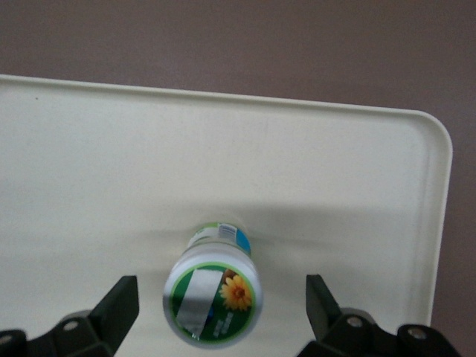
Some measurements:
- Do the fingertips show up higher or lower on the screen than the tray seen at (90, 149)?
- Lower.
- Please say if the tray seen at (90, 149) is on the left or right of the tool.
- Left.
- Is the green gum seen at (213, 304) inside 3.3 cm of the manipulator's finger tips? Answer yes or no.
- Yes.
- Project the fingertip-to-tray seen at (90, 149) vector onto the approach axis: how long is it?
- Roughly 7.8 cm.
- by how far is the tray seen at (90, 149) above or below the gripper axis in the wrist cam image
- 6.7 cm up.
